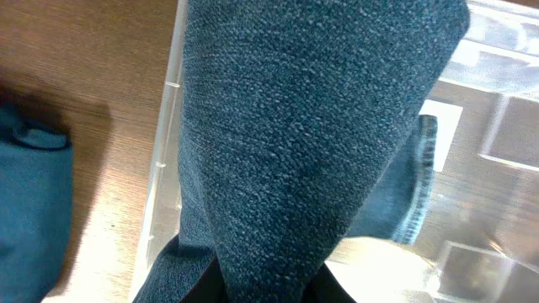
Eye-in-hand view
To center on the denim seen at (36, 151), the arm must translate left.
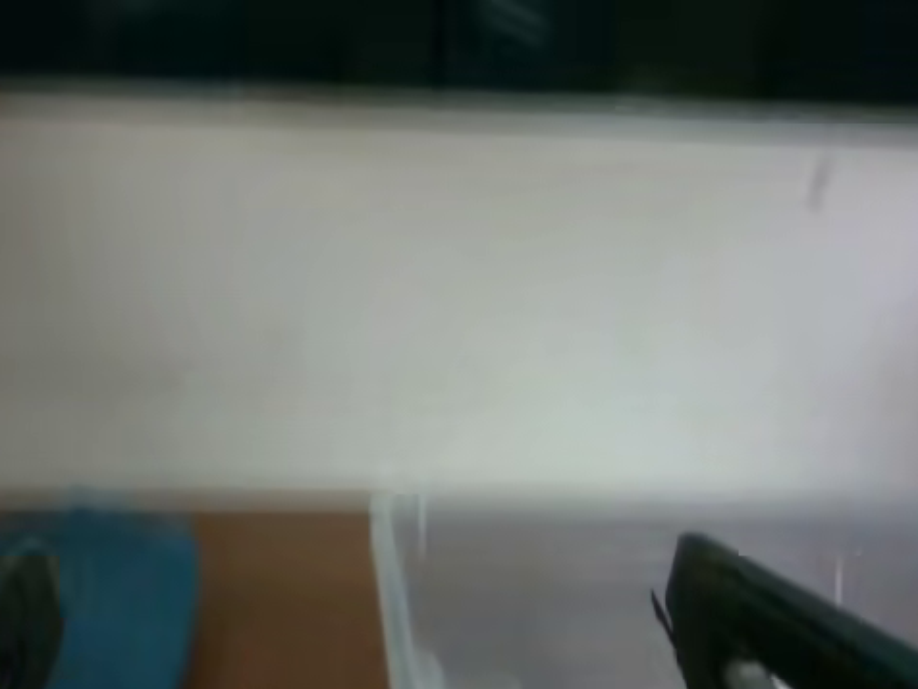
To center on the blue cloth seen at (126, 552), the arm must translate left.
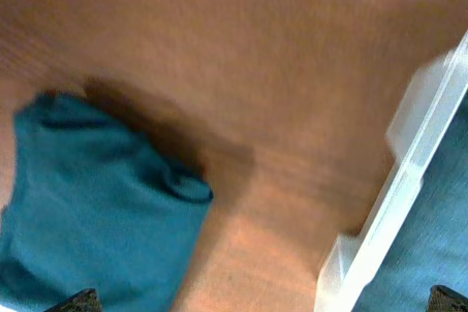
To center on the blue cloth seen at (104, 212), the arm must translate left.
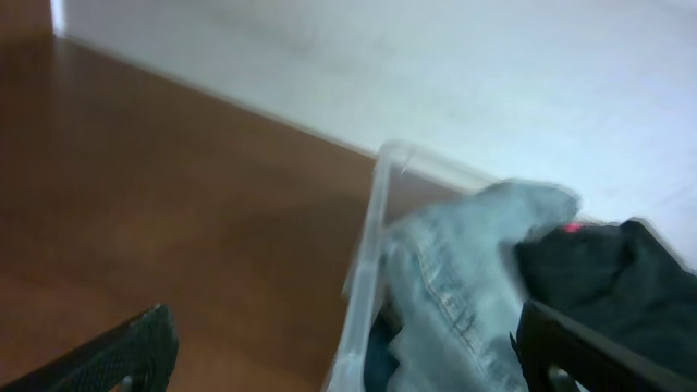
To center on the black garment seen at (601, 271), the arm must translate right.
